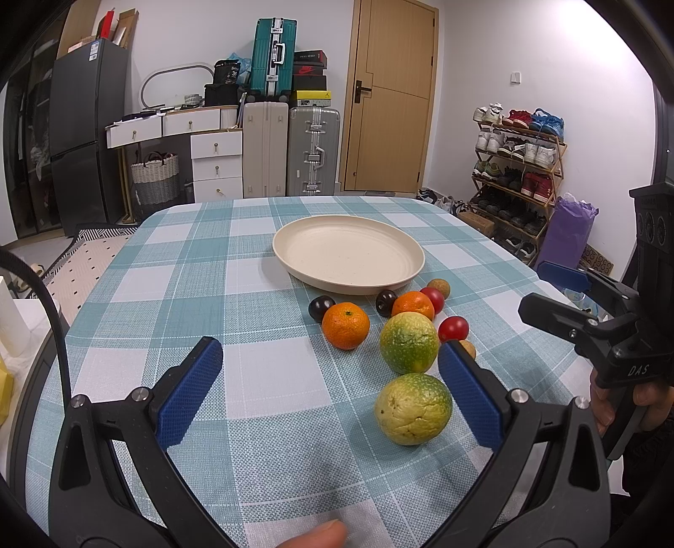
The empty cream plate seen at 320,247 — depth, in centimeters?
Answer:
Approx. 44.8cm
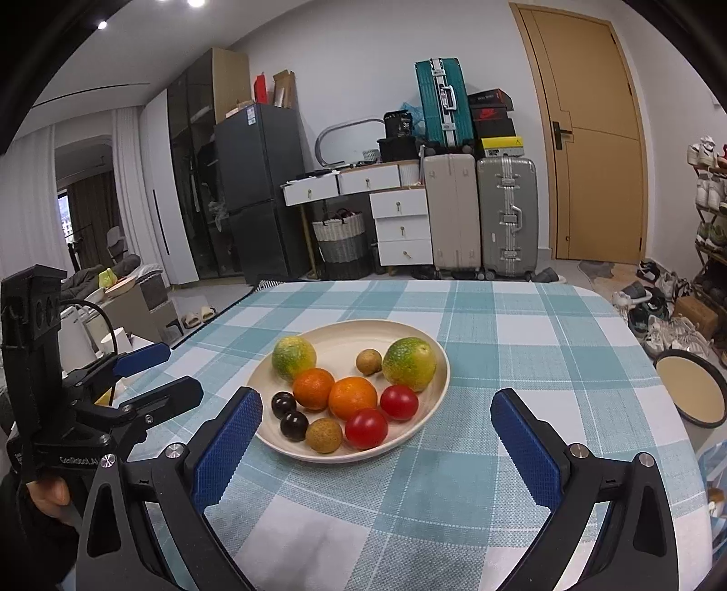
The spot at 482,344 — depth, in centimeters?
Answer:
Approx. 34.2cm
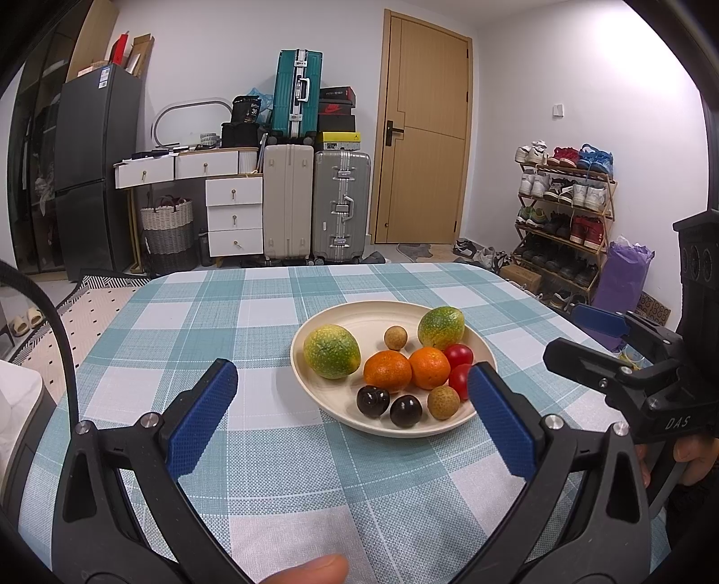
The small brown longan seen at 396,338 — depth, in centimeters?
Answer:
Approx. 34.3cm
